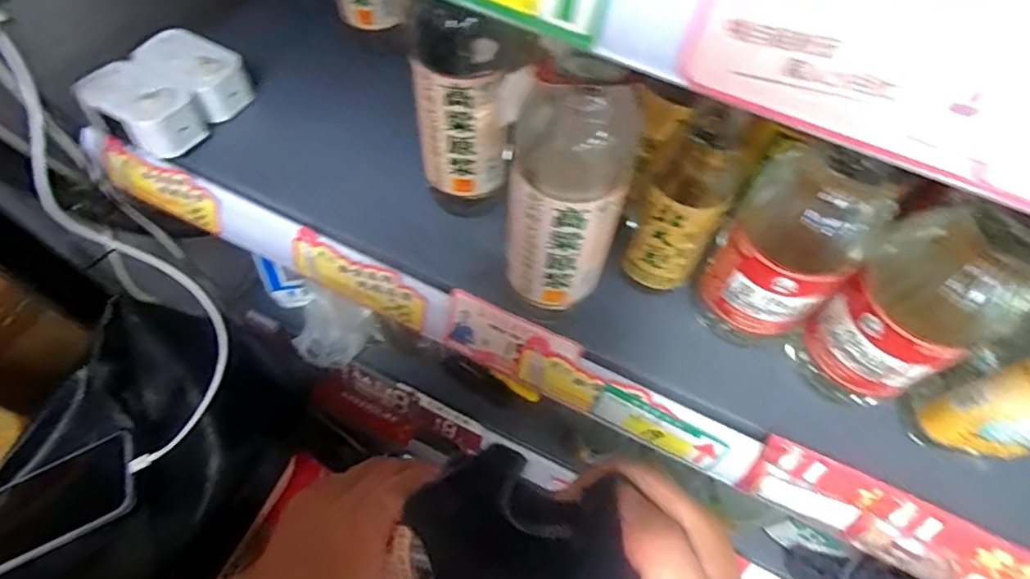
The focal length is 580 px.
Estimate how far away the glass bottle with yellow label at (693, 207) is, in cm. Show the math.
Edges: (738, 109), (642, 286)
Actual span ≈ 12.5 cm
Apparent span = √((738 - 642)² + (286 - 109)²) = 201 px
Depth = focal length × actual span / apparent span = 580 × 12.5 / 201 = 36.1 cm
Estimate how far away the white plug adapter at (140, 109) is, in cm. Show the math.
Edges: (80, 78), (203, 140)
Actual span ≈ 11.1 cm
Apparent span = √((203 - 80)² + (140 - 78)²) = 138 px
Depth = focal length × actual span / apparent span = 580 × 11.1 / 138 = 46.7 cm
